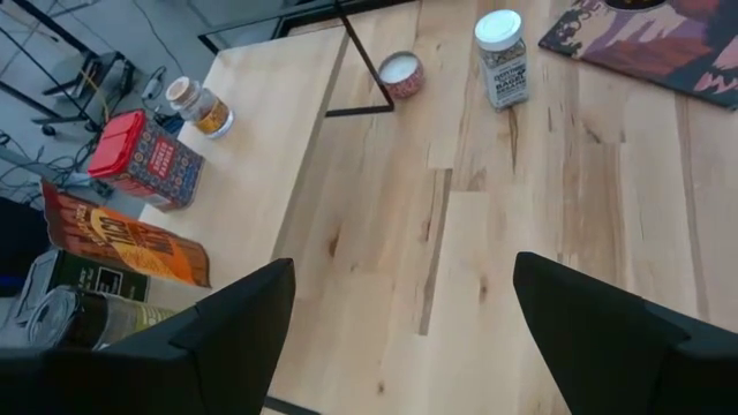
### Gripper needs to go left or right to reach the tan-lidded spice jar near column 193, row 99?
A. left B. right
A. left

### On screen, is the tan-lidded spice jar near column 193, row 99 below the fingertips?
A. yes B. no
B. no

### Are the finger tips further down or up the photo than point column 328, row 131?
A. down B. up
A. down

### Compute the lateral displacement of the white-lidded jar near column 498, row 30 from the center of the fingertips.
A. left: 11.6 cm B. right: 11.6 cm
B. right: 11.6 cm

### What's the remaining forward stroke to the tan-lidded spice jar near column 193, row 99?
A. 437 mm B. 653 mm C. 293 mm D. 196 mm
C. 293 mm

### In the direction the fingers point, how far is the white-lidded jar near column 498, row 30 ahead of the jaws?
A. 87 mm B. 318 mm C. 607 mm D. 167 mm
B. 318 mm

